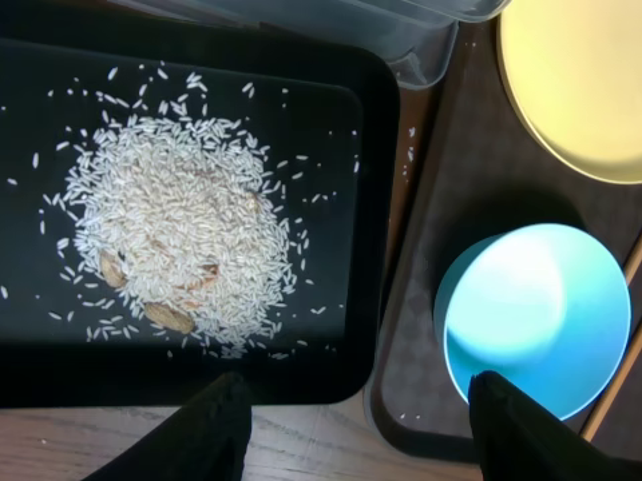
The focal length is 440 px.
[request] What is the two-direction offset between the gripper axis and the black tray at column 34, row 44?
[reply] 16.4 cm left / 6.6 cm up
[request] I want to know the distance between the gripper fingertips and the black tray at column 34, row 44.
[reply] 24.6 cm
